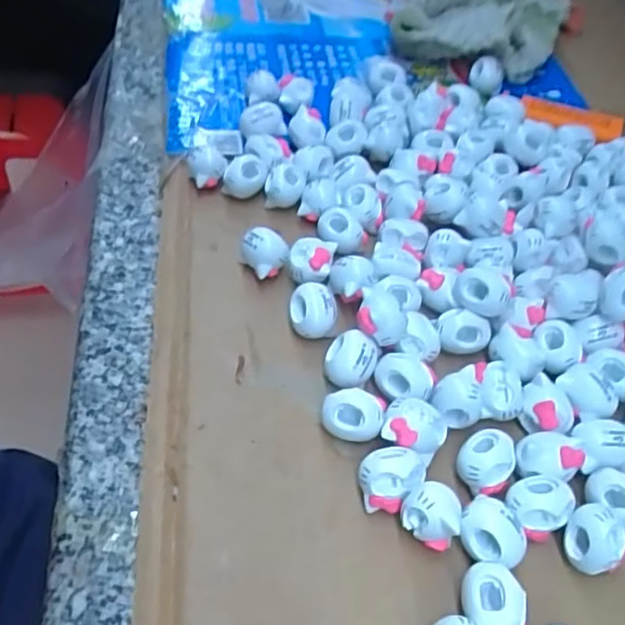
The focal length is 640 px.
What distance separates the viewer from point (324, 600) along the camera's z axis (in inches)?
9.11

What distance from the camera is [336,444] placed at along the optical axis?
10.62 inches

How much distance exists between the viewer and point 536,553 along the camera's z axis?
248mm

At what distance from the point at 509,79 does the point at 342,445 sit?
31.3 centimetres

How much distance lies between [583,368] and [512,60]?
0.863 feet

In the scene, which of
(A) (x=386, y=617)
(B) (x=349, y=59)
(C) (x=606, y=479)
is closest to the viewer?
(A) (x=386, y=617)

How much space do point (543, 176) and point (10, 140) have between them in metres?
1.16

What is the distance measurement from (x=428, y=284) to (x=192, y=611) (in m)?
0.18

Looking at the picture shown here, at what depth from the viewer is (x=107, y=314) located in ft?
1.02

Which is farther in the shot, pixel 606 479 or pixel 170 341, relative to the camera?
pixel 170 341

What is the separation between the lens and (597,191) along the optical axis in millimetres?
370

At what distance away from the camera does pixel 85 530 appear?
24.5cm

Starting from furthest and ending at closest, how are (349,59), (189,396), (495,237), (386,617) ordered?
(349,59)
(495,237)
(189,396)
(386,617)

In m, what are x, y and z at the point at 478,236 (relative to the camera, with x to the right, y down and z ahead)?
(0.085, -0.039, 0.327)

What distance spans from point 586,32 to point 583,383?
369mm

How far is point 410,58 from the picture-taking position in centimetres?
45.6

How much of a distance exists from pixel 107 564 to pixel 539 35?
1.444 ft

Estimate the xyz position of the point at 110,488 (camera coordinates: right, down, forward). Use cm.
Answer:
(-8.1, 7.0, 25.7)

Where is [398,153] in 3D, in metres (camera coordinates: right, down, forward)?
(0.050, -0.092, 0.369)

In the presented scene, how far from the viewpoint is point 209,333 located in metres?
0.30

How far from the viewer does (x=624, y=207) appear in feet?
1.17

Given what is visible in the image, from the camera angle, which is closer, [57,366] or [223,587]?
[223,587]

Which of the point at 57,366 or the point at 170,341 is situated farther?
the point at 57,366
